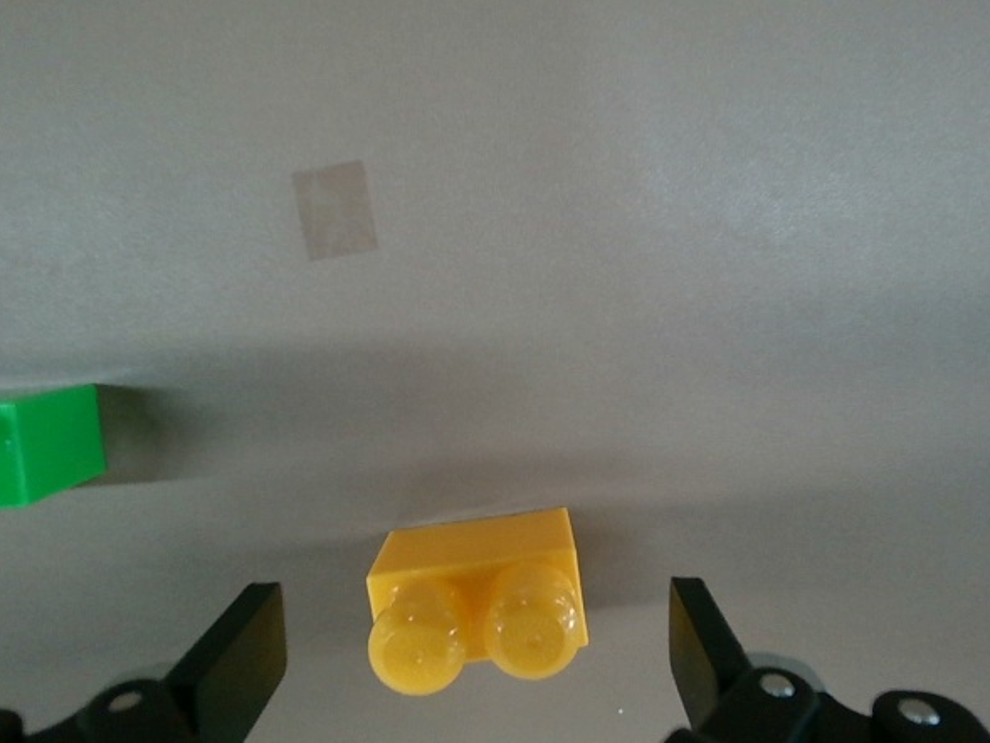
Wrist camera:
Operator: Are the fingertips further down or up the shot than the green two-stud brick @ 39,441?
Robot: The fingertips are further down in the shot.
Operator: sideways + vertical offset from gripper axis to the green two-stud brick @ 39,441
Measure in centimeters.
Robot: It's 13.2cm to the left and 3.2cm up in the gripper's frame.
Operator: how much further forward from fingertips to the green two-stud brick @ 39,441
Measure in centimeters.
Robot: 2.9cm in the pointing direction.
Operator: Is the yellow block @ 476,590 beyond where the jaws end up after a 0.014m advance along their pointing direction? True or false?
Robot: true
